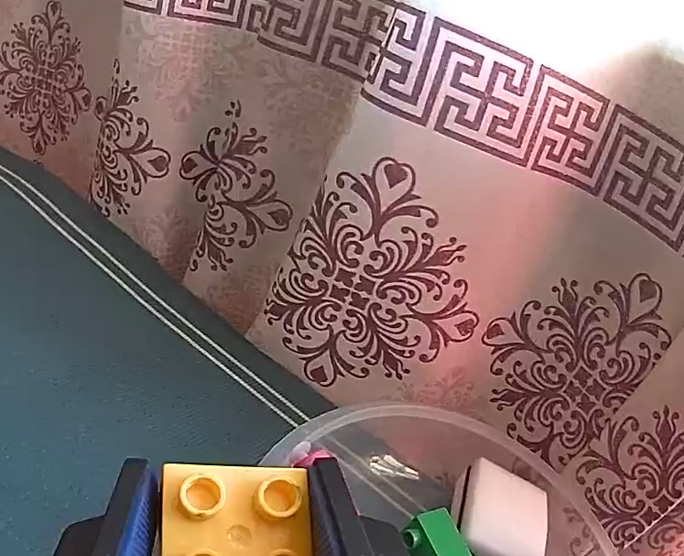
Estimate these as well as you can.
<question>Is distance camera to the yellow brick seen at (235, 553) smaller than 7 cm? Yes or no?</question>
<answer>no</answer>
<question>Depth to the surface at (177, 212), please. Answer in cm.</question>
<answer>In this image, the depth of the surface at (177, 212) is roughly 35.9 cm.</answer>
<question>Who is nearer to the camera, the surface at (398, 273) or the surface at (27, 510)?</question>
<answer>Of the surface at (398, 273) and the surface at (27, 510), the camera is closer to the surface at (27, 510).</answer>
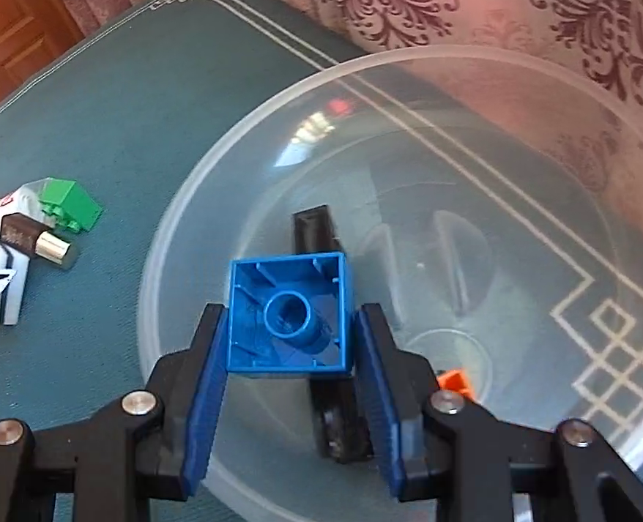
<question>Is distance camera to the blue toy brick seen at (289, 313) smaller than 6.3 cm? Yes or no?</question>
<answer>no</answer>
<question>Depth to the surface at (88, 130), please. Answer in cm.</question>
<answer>In this image, the depth of the surface at (88, 130) is roughly 34.8 cm.</answer>
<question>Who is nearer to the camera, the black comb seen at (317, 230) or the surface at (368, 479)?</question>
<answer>Of the black comb seen at (317, 230) and the surface at (368, 479), the camera is closer to the surface at (368, 479).</answer>
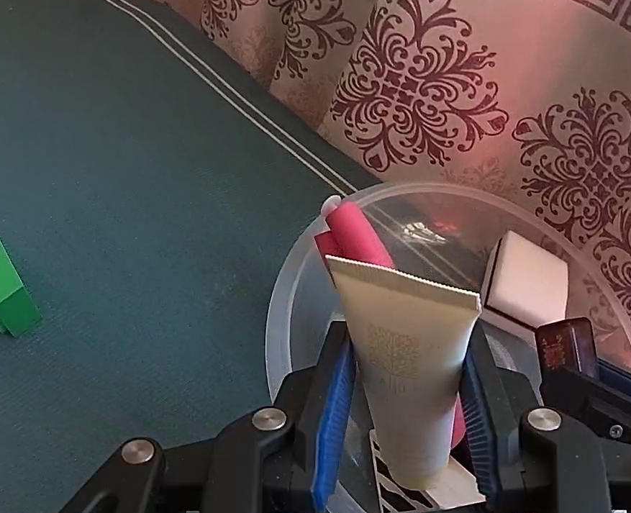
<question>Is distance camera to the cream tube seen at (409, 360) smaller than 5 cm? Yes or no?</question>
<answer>no</answer>
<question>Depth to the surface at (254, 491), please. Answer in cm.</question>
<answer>In this image, the depth of the surface at (254, 491) is roughly 6.6 cm.</answer>
